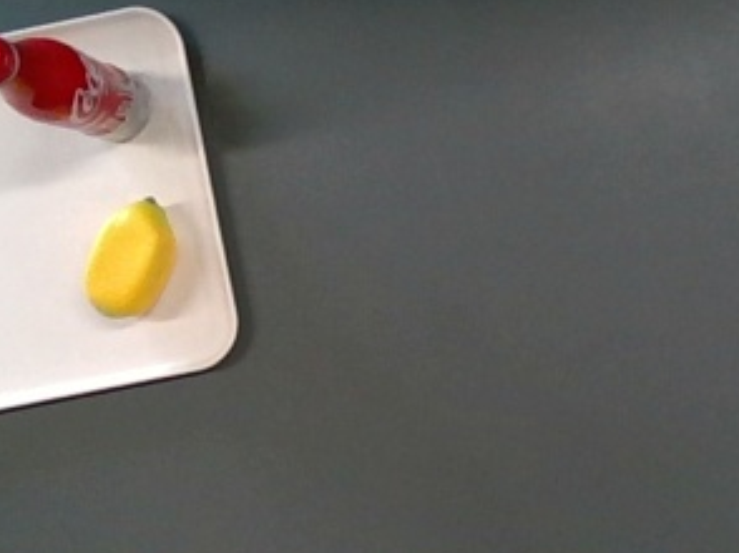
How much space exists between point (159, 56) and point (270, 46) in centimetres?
8.0

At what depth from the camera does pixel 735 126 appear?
677mm

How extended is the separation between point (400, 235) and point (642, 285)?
0.587ft

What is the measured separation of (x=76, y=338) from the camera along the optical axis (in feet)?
2.413

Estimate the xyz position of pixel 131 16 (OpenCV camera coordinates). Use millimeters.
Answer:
(-169, -189, 730)

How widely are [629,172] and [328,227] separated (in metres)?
0.223

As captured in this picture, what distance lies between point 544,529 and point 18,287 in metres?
0.418

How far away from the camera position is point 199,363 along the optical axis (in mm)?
723

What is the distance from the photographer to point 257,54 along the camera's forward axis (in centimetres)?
72.0

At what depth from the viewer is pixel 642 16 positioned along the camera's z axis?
68.5cm

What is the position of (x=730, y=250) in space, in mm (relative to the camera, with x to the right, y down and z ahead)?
(262, -19, 678)

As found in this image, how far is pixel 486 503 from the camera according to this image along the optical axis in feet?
2.298

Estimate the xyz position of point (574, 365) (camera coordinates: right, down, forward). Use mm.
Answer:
(149, 65, 692)

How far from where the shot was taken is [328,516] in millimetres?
715

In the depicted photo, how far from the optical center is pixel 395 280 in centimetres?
70.8

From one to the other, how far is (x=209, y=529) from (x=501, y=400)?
23.1 centimetres

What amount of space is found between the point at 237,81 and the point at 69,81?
5.61 inches

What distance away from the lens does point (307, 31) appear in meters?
0.715
